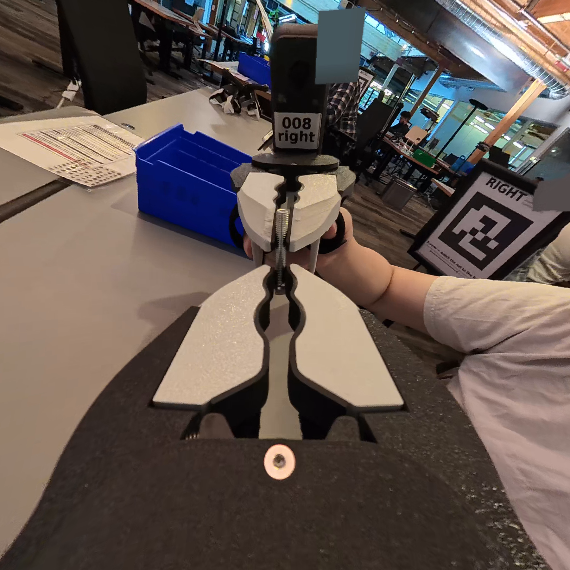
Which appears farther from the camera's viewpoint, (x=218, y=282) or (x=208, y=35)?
(x=208, y=35)

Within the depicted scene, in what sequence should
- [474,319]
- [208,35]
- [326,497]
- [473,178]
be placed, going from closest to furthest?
[326,497]
[474,319]
[473,178]
[208,35]

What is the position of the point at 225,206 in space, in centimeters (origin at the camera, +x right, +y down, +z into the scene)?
(-9.6, -12.7, 41.2)

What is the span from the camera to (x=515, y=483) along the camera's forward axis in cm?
27.3

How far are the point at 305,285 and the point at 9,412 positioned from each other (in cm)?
25.9

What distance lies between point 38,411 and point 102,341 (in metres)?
0.073

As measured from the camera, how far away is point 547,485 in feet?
0.839

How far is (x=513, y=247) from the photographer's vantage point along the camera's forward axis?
632 millimetres

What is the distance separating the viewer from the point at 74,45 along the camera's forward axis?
0.773m

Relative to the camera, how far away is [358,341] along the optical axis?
83 millimetres

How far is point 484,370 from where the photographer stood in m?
0.348

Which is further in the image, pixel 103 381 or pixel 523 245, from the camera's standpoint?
pixel 523 245

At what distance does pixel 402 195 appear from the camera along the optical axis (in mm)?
4137

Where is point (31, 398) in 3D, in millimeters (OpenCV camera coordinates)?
(-208, 93, 208)

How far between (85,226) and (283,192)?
334mm

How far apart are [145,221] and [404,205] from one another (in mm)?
4610

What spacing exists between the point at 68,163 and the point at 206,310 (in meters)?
0.530

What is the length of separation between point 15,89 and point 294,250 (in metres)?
3.050

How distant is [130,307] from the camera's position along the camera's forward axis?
11.89 inches

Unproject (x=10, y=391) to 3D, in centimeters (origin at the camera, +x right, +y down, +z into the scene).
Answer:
(-22.3, 8.7, 20.6)

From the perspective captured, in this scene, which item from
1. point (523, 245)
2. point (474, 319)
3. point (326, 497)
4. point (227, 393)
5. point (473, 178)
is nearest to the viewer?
point (326, 497)

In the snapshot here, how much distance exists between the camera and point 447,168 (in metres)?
4.324

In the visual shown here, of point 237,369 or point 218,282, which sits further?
point 218,282
